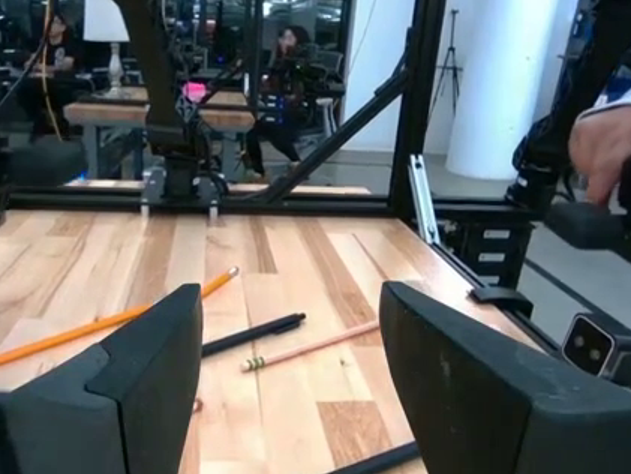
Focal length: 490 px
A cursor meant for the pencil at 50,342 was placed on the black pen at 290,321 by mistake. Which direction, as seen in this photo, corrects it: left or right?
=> left
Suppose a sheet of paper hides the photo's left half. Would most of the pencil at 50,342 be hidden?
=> yes
